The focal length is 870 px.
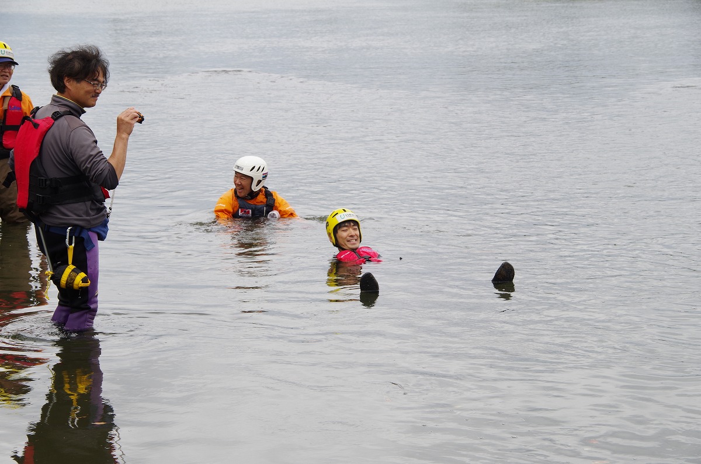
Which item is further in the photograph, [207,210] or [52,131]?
[207,210]

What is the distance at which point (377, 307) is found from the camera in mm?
8953

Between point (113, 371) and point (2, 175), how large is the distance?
614 cm

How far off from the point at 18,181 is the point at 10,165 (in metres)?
0.51

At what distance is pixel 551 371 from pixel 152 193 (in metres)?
10.7

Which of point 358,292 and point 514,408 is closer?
point 514,408

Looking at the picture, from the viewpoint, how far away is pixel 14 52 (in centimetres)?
4462

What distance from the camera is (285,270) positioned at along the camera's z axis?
1064 centimetres

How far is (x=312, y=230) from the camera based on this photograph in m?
13.1

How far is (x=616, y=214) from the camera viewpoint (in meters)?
13.6

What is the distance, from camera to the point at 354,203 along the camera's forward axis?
1519 cm

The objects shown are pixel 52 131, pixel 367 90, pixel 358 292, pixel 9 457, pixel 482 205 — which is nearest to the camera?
pixel 9 457

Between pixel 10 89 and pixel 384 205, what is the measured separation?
632 cm

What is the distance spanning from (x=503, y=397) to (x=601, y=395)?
0.76 meters

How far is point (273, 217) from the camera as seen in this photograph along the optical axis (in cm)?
1349

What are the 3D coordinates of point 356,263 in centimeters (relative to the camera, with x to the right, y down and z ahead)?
(7, 39, 1092)

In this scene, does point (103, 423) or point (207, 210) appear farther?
point (207, 210)

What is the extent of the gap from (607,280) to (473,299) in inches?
71.7

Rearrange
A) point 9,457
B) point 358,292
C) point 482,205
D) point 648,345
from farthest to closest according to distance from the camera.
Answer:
point 482,205, point 358,292, point 648,345, point 9,457

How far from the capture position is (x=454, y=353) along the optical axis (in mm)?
7410

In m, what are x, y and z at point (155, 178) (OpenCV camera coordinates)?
(-3.93, -1.08, 17.47)

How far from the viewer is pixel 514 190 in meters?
15.6

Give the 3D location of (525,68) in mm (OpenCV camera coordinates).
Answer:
(7180, -6700, 35562)
